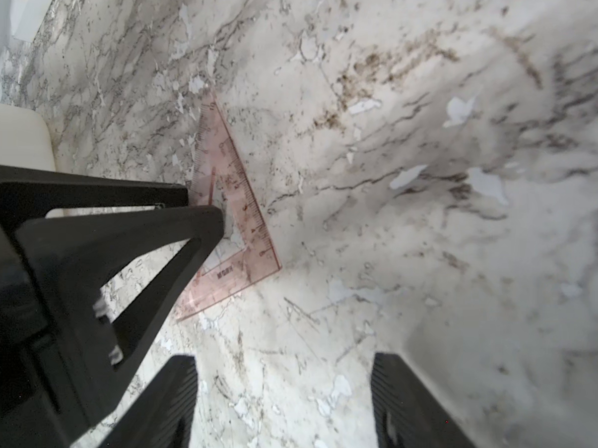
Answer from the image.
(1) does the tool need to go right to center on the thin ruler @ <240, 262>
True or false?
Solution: false
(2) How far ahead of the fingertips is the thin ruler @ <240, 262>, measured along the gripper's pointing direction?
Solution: Looks like 57 millimetres.
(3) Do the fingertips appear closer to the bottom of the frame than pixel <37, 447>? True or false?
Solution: False.
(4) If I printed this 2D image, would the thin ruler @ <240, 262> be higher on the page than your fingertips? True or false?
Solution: True.
